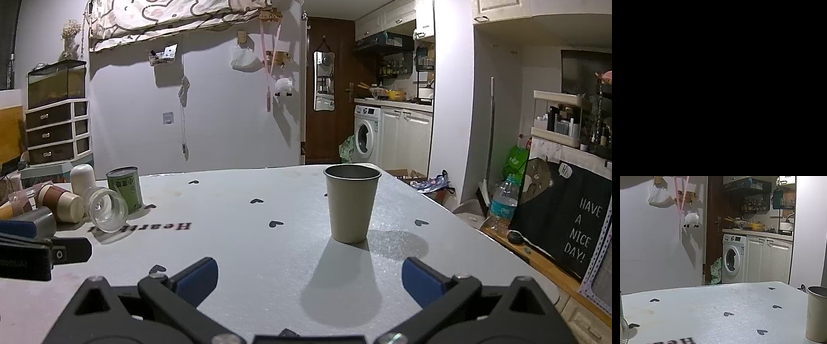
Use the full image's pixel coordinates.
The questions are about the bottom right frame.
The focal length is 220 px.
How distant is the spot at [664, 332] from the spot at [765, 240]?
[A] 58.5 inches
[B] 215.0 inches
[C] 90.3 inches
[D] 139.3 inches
[C] 90.3 inches
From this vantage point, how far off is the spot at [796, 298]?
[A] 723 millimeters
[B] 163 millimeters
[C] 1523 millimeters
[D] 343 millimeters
[A] 723 millimeters
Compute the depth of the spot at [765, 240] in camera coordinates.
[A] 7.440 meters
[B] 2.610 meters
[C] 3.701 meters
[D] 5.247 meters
[B] 2.610 meters
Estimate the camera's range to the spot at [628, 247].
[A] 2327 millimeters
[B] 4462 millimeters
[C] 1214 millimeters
[C] 1214 millimeters
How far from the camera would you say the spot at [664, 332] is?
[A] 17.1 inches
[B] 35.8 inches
[A] 17.1 inches
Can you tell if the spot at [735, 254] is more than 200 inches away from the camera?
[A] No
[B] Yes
[A] No
